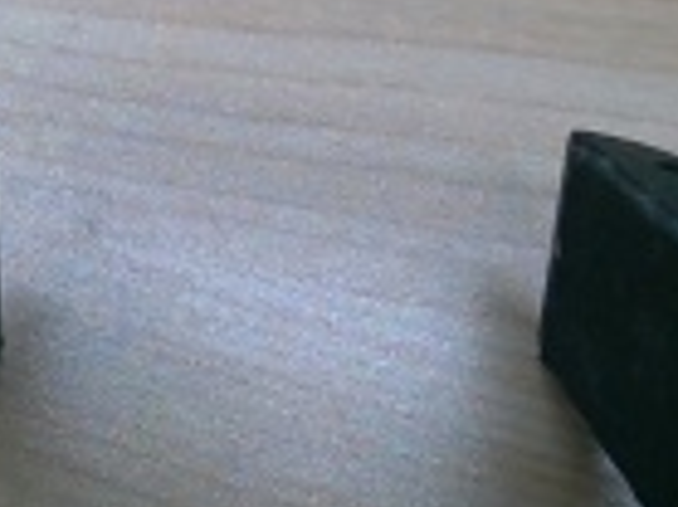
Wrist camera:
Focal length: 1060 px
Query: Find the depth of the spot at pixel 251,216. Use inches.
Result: approx. 4.5 in
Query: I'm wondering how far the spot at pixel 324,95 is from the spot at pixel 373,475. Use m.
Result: approx. 0.043 m
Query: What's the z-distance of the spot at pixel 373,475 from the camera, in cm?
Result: approx. 10.4 cm
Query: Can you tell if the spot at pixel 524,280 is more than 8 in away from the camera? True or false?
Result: false
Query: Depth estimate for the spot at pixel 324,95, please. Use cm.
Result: approx. 12.2 cm
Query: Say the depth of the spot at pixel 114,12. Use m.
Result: approx. 0.123 m
